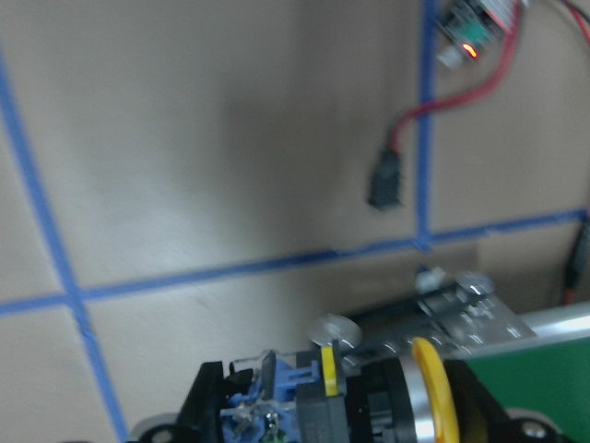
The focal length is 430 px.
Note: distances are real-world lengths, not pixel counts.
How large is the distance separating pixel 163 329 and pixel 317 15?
22.7 cm

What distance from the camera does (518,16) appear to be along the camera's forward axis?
248mm

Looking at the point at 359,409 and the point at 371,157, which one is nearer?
the point at 359,409

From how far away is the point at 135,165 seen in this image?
0.26 meters

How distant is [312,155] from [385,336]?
11.9 cm

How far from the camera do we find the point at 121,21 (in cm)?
22.8

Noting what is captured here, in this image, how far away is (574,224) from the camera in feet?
1.03

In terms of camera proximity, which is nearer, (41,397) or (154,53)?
(154,53)

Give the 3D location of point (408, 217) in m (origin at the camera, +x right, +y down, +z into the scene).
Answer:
(0.077, -0.004, 0.294)

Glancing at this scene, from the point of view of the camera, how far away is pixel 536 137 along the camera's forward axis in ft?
0.94

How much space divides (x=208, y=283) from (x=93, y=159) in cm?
10.7

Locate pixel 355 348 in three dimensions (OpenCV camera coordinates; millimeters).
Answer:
(33, 72, 246)

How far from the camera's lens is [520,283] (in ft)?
1.08

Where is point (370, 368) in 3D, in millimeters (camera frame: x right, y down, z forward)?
(23, 46, 136)

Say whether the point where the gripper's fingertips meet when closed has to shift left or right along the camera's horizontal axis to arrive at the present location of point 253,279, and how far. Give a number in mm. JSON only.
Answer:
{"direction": "left", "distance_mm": 43}

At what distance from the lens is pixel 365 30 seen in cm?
24.6

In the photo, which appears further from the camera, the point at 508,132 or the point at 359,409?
the point at 508,132

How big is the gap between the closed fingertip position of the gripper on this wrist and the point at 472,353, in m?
0.14

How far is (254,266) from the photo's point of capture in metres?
0.29

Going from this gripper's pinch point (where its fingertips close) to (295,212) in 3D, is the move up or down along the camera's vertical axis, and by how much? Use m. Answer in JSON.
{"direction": "up", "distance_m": 0.064}

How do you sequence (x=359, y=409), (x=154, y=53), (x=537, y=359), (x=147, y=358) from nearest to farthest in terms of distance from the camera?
1. (x=359, y=409)
2. (x=154, y=53)
3. (x=537, y=359)
4. (x=147, y=358)

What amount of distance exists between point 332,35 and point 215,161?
3.96 inches

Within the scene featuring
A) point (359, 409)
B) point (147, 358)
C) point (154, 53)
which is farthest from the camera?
point (147, 358)

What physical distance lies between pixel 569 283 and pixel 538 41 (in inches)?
7.18

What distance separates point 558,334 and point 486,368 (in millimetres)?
51

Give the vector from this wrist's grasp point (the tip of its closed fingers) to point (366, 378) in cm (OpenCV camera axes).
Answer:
(0.9, -1.0, -2.9)

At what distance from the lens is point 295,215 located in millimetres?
283
